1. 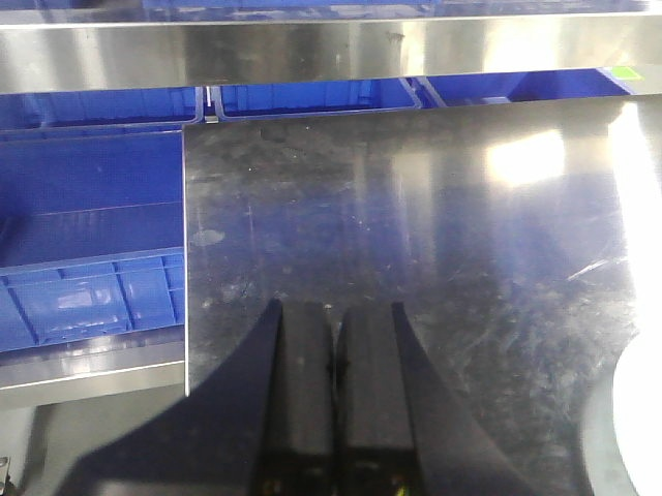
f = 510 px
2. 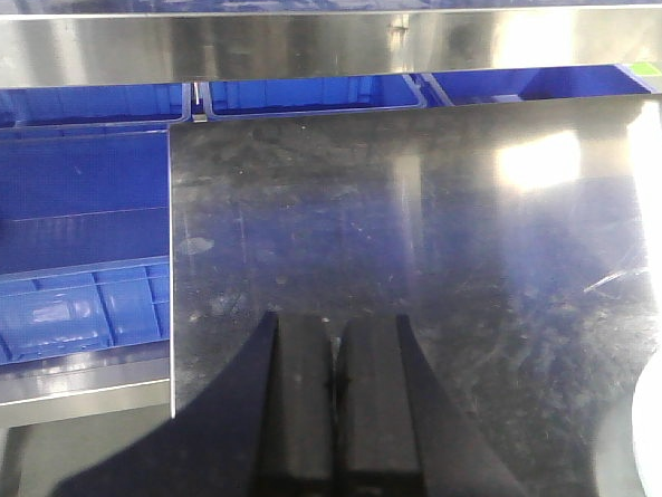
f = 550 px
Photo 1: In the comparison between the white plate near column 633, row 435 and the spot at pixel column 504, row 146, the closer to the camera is the white plate near column 633, row 435.
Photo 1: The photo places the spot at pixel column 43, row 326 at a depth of 29 in.
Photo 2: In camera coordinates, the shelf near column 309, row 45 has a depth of 17 in.
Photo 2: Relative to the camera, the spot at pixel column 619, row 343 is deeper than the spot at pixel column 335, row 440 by 11 in.
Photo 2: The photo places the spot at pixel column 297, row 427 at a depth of 3 in.
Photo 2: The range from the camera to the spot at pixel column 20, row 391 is 29 in.
